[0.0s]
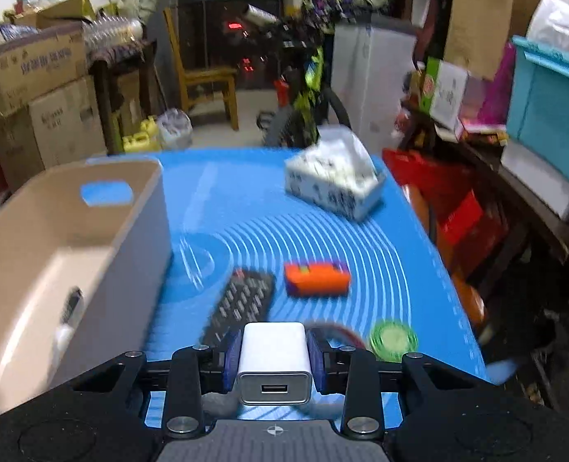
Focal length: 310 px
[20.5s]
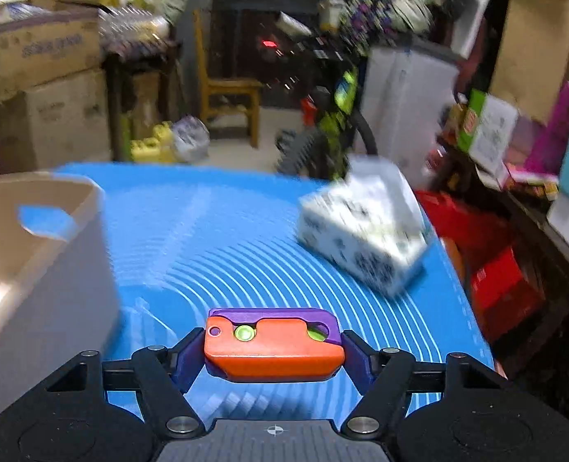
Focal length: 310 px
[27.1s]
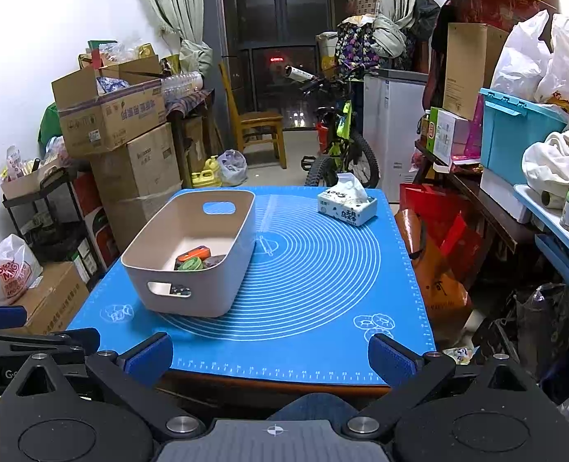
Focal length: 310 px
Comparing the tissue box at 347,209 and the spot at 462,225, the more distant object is the spot at 462,225.
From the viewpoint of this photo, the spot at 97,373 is 2.6 inches away.
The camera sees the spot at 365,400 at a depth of 15.4 inches.
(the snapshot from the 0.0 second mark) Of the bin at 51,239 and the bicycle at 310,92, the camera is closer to the bin.
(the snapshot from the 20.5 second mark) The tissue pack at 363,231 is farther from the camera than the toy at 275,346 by 6.9 inches.
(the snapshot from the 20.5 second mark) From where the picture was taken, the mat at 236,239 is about 13.8 inches away.
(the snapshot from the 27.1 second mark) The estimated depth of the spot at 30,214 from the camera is 45.3 inches.
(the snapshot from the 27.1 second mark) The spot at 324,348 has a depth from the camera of 17.8 inches.
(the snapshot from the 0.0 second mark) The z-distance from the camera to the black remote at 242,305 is 11.2 inches.
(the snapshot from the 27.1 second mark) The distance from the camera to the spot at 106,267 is 54.9 inches.
